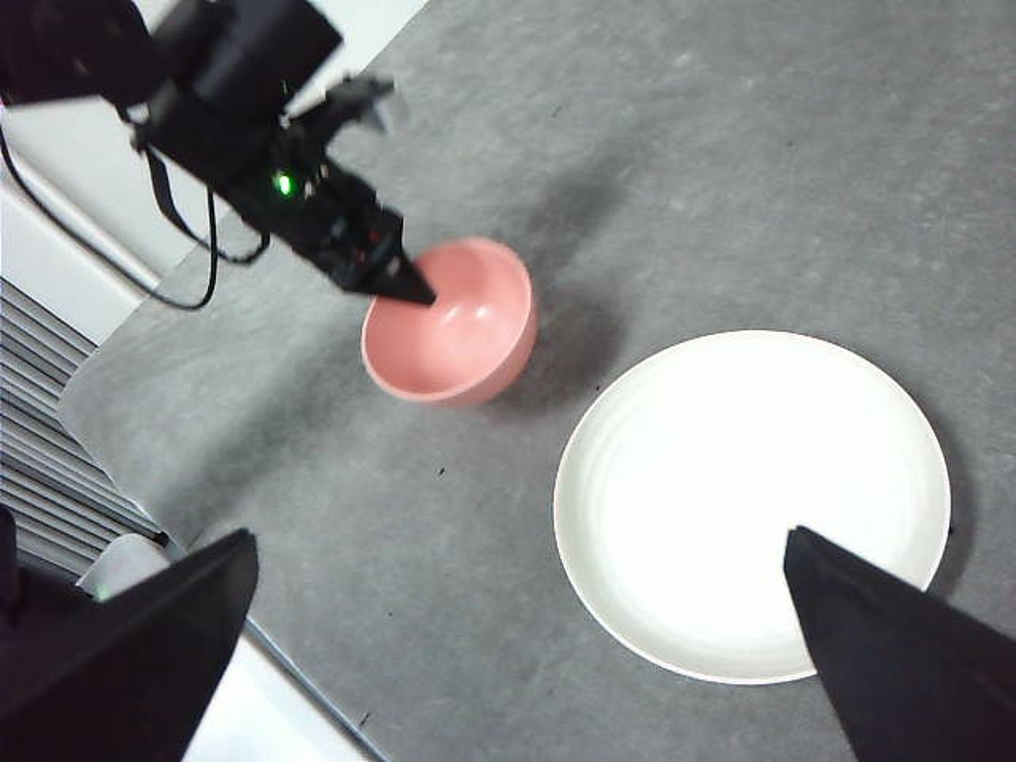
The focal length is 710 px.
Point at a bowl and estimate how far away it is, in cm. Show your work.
Position in the image: (448, 323)
Endpoints: (390, 392), (522, 264)
Size in pixels = √((522 - 390)² + (392 - 264)²) = 184 px
Physical size ≈ 12.4 cm
Distance = focal length × physical size / size in pixels = 710 × 12.4 / 184 = 47.8 cm
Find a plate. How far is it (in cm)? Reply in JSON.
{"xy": [754, 502], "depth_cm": 39.6}
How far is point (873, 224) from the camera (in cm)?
47.0
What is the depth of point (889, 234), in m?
0.46
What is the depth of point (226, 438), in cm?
61.0
